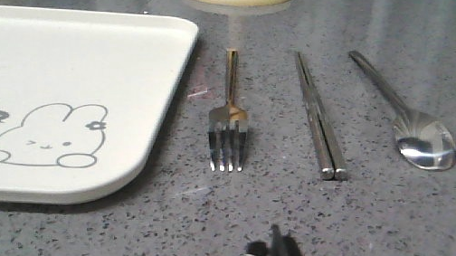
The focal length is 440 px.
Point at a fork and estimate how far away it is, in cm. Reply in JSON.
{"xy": [227, 119], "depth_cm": 26.9}
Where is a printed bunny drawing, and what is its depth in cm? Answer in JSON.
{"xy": [56, 135], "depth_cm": 26.2}
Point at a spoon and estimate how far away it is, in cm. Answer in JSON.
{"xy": [424, 140], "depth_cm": 27.6}
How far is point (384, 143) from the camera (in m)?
0.278
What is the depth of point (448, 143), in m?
0.273
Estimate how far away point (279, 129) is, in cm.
28.5
